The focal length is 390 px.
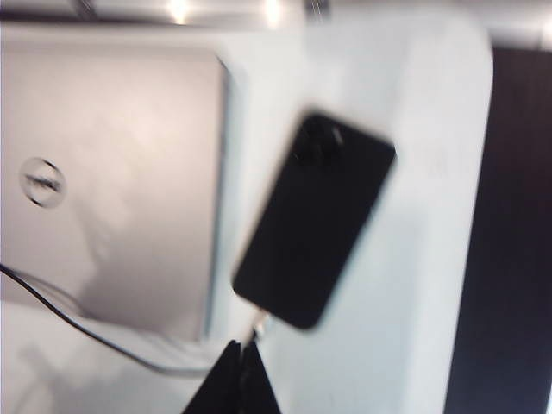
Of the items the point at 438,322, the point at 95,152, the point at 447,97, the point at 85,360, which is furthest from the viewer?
the point at 85,360

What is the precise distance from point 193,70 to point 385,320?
0.798 feet

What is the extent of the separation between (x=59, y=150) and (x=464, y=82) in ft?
1.066

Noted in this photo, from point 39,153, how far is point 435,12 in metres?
0.335

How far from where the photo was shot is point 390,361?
0.310 m

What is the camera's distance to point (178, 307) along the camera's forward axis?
32.8 centimetres

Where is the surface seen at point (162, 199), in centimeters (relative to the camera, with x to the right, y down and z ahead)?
(-9.7, -0.5, 32.0)

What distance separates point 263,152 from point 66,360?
0.923ft

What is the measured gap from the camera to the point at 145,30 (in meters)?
0.306

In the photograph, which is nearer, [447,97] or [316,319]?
[447,97]

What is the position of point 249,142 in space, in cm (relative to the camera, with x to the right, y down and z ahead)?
(-2.5, -5.1, 31.6)

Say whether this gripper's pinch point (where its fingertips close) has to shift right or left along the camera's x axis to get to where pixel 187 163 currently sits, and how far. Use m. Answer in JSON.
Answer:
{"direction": "left", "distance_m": 0.065}

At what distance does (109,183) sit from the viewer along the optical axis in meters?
0.330

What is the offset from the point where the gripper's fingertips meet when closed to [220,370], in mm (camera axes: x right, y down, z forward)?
(-4, -1, -10)

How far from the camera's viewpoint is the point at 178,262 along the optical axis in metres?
0.323

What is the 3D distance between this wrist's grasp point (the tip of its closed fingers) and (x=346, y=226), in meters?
0.211

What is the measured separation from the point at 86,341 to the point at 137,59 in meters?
0.263

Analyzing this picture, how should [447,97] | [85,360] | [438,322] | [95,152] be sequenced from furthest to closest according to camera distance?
1. [85,360]
2. [95,152]
3. [438,322]
4. [447,97]

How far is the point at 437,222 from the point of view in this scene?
29.1 centimetres

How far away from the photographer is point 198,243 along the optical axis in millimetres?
317

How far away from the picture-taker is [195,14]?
0.311 metres

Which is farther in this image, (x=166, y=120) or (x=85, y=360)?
(x=85, y=360)

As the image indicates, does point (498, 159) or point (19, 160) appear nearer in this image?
point (498, 159)

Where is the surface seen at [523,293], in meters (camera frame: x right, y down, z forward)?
(0.193, 0.070, 0.314)

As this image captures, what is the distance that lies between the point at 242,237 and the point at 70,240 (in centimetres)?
15.4

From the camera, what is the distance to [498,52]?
0.873 feet

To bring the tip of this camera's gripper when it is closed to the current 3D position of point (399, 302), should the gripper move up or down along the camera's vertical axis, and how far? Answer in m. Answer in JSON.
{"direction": "down", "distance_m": 0.038}
